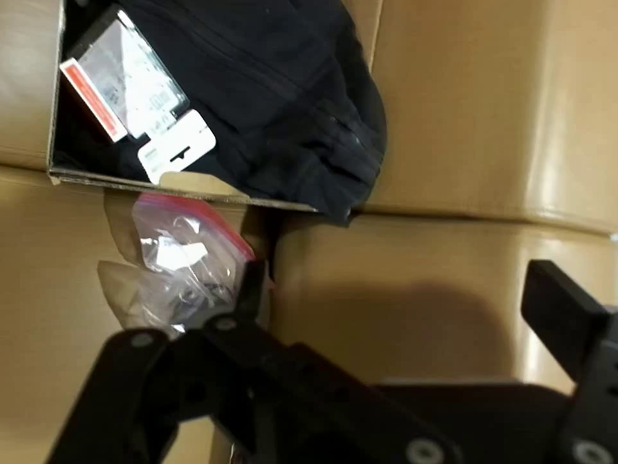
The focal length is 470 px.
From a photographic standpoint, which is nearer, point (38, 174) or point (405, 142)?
point (405, 142)

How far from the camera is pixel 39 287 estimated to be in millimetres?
642

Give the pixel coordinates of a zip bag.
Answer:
[169,257]

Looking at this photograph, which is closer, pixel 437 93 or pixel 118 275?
pixel 437 93

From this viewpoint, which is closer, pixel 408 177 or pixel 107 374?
pixel 107 374

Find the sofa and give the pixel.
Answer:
(443, 129)

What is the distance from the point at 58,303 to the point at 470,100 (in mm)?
582

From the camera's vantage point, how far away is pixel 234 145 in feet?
1.774

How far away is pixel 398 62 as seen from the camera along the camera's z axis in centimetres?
53.2

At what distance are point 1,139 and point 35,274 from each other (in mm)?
183

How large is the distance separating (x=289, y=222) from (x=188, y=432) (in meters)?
0.357

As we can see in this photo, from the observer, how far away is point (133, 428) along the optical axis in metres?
0.082

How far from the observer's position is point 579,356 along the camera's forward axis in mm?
130

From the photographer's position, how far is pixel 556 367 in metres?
0.409

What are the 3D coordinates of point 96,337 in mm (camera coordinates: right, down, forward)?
(-298, 148, 665)

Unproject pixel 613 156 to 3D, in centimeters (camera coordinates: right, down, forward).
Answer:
(30.5, -7.6, 47.1)

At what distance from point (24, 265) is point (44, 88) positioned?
0.780 ft

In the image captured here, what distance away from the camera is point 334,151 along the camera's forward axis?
517 mm

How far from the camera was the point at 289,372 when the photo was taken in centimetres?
9.0

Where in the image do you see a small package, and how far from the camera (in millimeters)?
(134, 83), 524 millimeters
